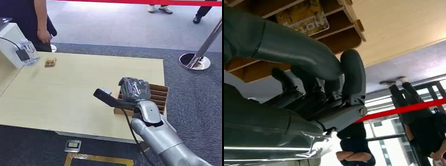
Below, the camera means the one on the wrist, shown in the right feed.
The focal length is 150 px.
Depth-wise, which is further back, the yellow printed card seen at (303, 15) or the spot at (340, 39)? The spot at (340, 39), I'd say.
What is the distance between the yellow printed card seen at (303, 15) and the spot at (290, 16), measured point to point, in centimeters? They're about 1.7cm apart.
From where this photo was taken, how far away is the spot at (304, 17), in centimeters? Close to 19.0cm.
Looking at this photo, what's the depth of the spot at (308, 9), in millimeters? Looks like 187mm.
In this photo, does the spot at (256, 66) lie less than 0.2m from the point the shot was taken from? no
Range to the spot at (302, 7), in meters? The depth is 0.188m.
